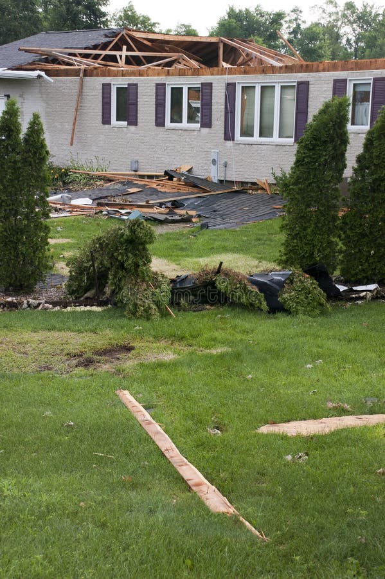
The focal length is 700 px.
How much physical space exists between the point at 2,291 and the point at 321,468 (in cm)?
688

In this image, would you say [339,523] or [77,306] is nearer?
[339,523]

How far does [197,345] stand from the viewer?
8031 mm

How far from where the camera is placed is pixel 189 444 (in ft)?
17.4

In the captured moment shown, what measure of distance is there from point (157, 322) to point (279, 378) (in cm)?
238

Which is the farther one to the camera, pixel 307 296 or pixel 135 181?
pixel 135 181

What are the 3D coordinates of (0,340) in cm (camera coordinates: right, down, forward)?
(-223, 59, 809)

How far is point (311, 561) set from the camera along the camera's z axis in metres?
3.73

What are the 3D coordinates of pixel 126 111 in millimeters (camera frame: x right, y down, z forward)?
(-2275, -6168, 24141)

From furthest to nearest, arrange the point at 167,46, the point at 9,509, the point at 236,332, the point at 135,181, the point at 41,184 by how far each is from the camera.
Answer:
the point at 167,46, the point at 135,181, the point at 41,184, the point at 236,332, the point at 9,509

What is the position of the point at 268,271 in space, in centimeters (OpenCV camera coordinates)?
(113, -26, 1024)

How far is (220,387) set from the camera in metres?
6.59

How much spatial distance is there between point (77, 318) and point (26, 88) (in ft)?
62.5

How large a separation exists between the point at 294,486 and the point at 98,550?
5.10 feet

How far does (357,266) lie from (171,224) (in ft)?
22.7

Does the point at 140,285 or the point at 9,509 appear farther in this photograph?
the point at 140,285

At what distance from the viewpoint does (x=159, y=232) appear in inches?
615

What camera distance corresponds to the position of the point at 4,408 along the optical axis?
5.92 meters

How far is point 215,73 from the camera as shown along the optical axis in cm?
2177

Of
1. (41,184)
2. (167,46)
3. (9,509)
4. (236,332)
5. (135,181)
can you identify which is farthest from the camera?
(167,46)

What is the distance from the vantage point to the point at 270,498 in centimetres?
447

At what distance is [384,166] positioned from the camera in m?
10.3

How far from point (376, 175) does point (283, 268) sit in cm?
195
